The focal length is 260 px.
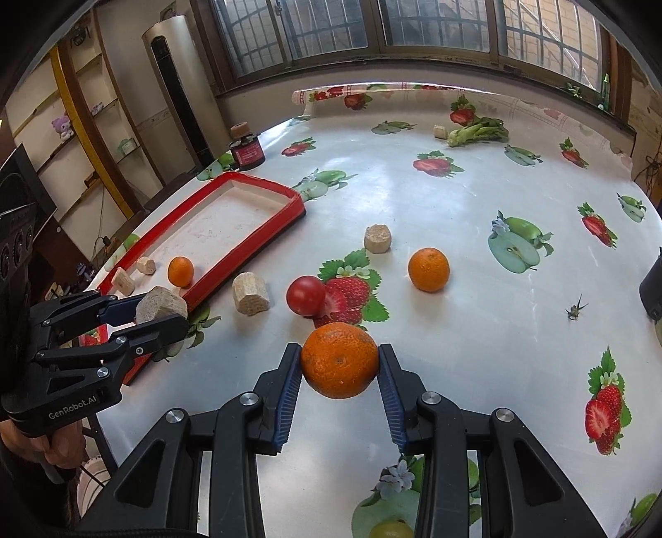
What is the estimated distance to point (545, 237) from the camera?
21.2cm

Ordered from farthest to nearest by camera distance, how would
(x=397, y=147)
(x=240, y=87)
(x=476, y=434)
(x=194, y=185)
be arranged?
(x=240, y=87), (x=194, y=185), (x=397, y=147), (x=476, y=434)

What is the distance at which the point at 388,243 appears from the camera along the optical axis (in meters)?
0.229

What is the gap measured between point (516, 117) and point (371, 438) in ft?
2.053

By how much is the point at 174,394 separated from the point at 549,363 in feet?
1.047

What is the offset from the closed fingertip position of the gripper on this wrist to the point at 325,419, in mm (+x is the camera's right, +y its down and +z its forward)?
(-10, 55, 27)

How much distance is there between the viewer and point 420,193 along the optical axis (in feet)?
0.934

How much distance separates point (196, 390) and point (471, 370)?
0.221m

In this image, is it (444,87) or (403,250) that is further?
(444,87)

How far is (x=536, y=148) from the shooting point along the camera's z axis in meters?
0.339

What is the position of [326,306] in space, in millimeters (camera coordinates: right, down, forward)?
(-9, 18, 212)

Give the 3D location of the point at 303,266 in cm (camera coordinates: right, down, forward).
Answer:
(-3.2, -1.8, 24.5)

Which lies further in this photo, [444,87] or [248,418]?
[444,87]

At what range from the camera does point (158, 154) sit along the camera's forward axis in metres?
1.506

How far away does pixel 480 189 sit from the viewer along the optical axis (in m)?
0.275

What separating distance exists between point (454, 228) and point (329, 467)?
24.2 cm

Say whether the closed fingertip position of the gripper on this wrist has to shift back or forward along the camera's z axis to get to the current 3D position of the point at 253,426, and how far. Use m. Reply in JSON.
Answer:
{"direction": "back", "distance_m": 0.063}

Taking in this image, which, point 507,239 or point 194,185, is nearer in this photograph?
point 507,239

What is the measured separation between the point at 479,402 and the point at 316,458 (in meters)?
0.116

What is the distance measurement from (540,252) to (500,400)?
0.163m

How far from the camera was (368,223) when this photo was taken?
26.6 centimetres

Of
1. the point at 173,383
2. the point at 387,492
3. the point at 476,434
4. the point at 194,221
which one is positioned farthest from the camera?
the point at 194,221

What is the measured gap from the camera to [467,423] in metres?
0.065

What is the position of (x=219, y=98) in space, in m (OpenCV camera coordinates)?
(-0.977, -1.545, 1.517)

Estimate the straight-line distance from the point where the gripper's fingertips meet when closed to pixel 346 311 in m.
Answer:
0.079

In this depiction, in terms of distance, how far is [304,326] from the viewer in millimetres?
205

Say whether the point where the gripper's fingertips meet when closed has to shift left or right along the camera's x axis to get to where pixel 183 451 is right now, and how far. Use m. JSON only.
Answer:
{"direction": "left", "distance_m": 0.044}
